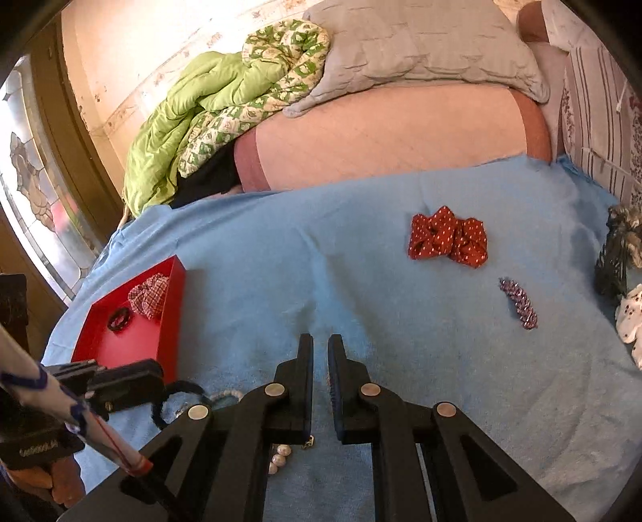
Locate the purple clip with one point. x=518, y=303
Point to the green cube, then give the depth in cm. This photo doesn't show any green cube.
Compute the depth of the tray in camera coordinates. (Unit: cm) Roughly 26.4 cm.
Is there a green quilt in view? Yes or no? Yes
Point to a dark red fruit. I don't see a dark red fruit.
